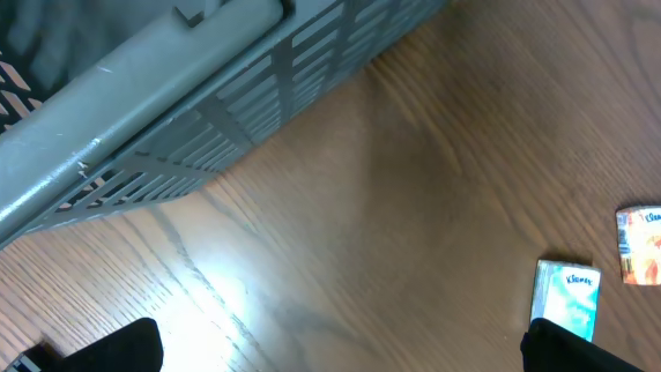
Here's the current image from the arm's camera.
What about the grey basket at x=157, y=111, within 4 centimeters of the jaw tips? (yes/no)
no
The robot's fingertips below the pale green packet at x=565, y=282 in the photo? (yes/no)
Yes.
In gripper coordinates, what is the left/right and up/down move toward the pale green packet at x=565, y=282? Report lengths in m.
You'd move 0.209 meters right and 0.140 meters down.
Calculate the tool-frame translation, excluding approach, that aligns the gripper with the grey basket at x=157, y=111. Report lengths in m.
It's 0.055 meters left and 0.049 meters up.
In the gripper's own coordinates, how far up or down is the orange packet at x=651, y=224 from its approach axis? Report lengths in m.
The gripper should go 0.097 meters down.
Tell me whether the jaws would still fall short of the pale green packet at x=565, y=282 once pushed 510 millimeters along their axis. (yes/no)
no
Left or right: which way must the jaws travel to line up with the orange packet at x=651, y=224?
Pretty sure it's right.
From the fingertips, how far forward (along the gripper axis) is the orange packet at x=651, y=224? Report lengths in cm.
24.2 centimeters forward.
